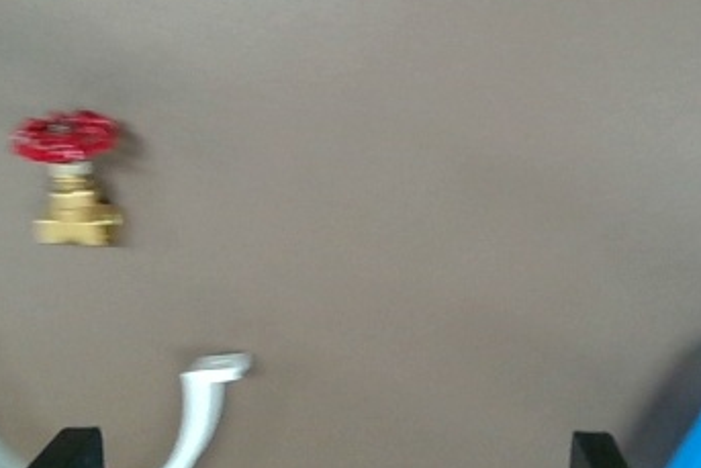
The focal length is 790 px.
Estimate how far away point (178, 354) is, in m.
0.464
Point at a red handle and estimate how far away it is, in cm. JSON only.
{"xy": [68, 135], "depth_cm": 41.5}
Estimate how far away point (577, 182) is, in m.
0.432
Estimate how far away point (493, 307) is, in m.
0.445
